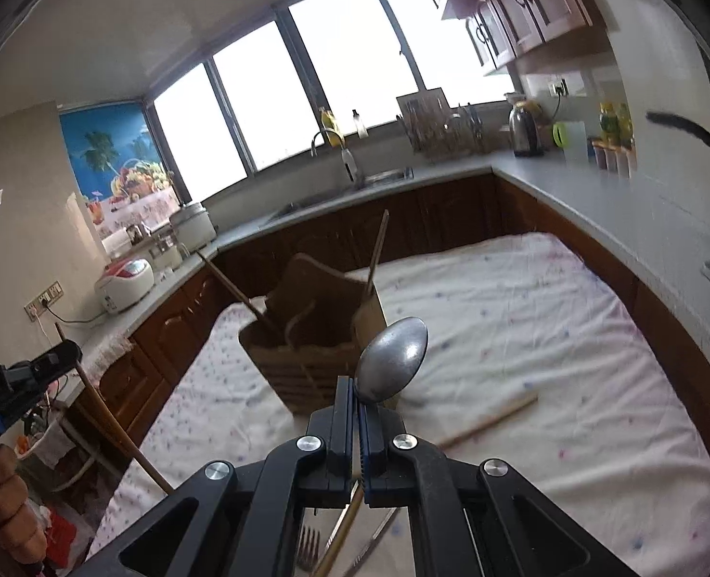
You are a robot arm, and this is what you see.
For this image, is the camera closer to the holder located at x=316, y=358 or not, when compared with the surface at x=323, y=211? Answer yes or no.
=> yes
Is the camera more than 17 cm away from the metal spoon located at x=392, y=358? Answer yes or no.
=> no
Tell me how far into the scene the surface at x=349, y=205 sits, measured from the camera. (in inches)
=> 50.5 in
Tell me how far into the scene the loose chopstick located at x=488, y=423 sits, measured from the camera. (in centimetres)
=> 25.6 cm
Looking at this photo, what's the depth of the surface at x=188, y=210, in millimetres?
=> 1649 mm
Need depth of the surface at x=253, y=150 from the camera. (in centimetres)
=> 192.8 cm
